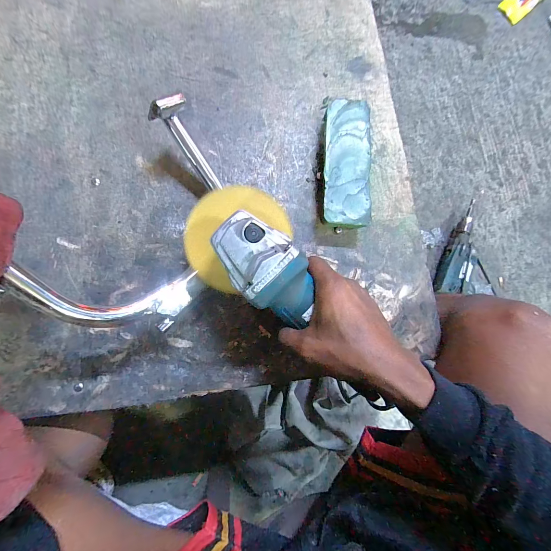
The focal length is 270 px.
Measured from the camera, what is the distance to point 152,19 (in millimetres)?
409

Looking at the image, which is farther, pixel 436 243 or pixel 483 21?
pixel 483 21

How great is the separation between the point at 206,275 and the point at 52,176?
260 millimetres

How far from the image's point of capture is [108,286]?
348 mm

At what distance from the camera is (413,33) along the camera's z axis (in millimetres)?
1027

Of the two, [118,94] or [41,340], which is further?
[118,94]

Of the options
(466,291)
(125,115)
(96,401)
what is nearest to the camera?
(96,401)

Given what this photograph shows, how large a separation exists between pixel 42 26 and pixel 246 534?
2.559ft

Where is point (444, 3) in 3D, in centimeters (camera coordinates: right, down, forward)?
(66.4, -107.2, 107.4)

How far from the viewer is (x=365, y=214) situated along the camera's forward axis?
357 mm

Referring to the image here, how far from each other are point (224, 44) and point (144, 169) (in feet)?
0.759

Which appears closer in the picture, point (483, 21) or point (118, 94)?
point (118, 94)

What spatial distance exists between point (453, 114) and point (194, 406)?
1295 mm

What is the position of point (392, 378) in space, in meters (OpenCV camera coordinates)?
(0.094, 0.082, 0.219)

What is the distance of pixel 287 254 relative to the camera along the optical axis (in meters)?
0.247

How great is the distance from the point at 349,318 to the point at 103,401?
314mm

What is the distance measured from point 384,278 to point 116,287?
35.9cm

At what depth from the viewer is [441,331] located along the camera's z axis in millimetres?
381

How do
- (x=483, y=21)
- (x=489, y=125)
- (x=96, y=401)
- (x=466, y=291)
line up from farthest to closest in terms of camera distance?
(x=483, y=21) → (x=489, y=125) → (x=466, y=291) → (x=96, y=401)

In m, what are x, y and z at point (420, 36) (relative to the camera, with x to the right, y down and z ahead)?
(0.547, -0.903, 1.028)

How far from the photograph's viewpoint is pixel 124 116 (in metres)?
0.383

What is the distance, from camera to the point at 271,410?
68.9 centimetres

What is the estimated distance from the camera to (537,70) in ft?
3.500
